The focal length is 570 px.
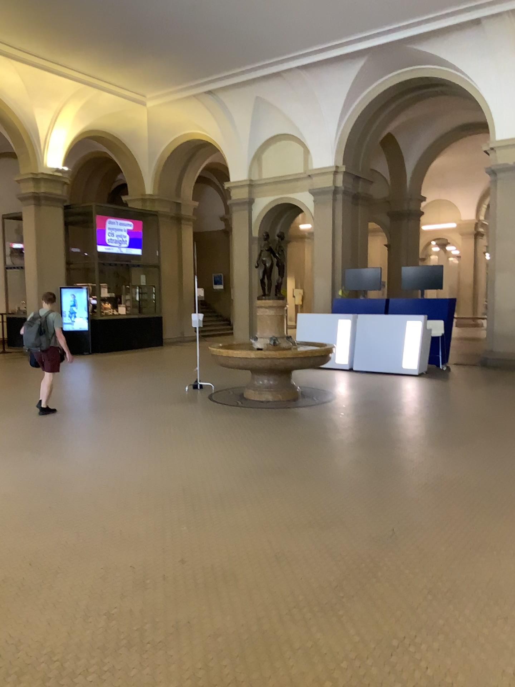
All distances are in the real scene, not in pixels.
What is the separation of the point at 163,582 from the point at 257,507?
3.87ft

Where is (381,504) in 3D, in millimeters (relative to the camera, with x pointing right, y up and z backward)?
(916, -1239, -4188)

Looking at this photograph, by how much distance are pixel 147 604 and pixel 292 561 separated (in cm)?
89

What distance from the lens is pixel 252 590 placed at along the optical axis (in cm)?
303

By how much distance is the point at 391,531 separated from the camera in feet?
12.3

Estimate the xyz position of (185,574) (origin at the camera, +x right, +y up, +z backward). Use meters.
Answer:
(-0.40, -1.34, -3.20)

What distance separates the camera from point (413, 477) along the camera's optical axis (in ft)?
15.4

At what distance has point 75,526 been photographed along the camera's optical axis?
3.85 meters

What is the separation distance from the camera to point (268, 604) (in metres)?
2.90

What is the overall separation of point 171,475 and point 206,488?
1.43 feet

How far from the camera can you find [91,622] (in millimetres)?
2744

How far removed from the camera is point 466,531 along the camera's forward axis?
371cm

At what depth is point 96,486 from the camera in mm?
4586

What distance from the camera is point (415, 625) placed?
8.86ft

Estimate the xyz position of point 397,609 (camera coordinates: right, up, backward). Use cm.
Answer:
(70, -136, -284)
